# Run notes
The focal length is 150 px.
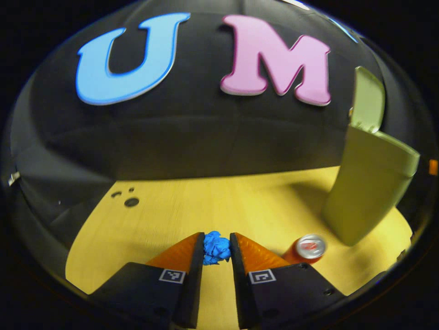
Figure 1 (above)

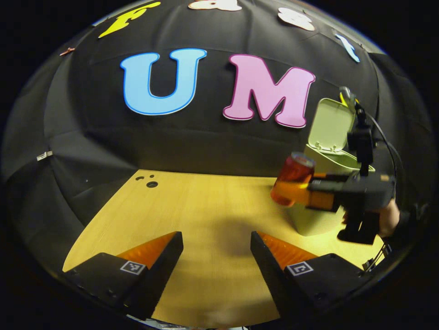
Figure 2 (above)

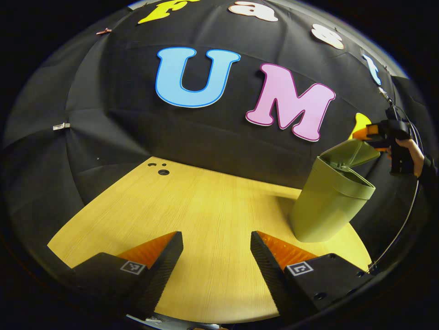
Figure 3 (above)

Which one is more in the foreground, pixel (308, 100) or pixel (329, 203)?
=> Pixel (329, 203).
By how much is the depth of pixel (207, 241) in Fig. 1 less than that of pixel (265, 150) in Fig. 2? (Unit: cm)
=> 50.1 centimeters.
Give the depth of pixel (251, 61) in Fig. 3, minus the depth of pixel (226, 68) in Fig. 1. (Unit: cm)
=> 14.7 centimeters.
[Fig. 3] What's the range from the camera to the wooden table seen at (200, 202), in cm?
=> 51.3 centimeters.
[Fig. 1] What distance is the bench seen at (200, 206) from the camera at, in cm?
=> 39.0 centimeters.
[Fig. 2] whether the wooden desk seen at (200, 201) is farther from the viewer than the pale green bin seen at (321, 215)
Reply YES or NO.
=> YES.
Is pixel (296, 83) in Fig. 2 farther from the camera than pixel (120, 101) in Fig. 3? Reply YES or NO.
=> NO.
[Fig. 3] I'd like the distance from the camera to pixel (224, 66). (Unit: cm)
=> 45.0 centimeters.
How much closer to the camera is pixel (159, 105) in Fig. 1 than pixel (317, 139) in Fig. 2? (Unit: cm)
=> 8.8 centimeters.
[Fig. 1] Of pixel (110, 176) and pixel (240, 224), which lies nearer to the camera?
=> Pixel (240, 224).
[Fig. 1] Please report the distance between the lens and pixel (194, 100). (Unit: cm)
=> 32.2 centimeters.
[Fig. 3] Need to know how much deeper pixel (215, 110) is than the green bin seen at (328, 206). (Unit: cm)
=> 24.2 centimeters.
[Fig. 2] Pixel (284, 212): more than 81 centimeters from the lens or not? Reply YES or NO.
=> NO.
